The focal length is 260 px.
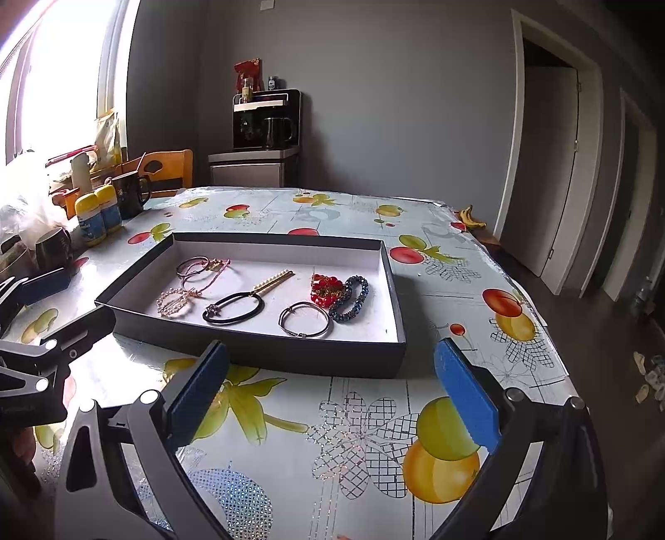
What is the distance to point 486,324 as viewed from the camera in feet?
0.77

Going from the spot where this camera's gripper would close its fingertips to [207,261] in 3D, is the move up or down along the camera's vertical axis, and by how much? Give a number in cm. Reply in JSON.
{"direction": "up", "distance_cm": 5.2}

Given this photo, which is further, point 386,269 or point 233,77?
point 233,77

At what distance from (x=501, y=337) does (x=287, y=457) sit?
22.8 cm

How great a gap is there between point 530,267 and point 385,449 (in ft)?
8.29

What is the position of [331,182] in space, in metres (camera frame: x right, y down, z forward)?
(0.013, -0.524, 1.431)

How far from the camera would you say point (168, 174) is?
734 mm

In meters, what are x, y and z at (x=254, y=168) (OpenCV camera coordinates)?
(-0.345, -0.483, 1.087)

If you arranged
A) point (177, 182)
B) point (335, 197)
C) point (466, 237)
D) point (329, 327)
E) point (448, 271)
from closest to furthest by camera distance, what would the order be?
point (329, 327) < point (448, 271) < point (466, 237) < point (335, 197) < point (177, 182)

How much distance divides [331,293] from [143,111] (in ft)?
4.48

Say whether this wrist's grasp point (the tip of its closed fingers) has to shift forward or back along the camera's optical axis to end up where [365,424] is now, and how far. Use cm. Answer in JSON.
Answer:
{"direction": "forward", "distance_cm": 2.2}

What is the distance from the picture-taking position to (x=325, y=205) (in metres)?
0.56

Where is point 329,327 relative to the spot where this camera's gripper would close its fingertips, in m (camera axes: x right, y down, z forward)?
(-0.001, 0.014, 0.100)

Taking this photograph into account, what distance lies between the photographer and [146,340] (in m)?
0.19

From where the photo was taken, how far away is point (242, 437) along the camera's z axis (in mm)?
137

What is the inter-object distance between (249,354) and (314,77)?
1480 mm

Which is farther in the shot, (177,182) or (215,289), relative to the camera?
(177,182)

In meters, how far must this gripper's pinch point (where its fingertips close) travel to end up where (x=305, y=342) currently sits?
0.04

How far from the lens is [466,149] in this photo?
1.20 meters

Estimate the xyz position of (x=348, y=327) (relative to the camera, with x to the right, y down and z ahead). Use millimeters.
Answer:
(18, 50, 232)

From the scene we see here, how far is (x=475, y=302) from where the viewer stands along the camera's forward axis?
27.0 centimetres

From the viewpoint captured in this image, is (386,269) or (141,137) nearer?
(386,269)

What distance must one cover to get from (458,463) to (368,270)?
241 mm

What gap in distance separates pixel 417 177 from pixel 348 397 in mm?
1424

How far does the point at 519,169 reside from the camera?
1452 mm

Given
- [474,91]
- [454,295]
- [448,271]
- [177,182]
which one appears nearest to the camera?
[454,295]

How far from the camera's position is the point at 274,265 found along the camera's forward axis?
0.32m
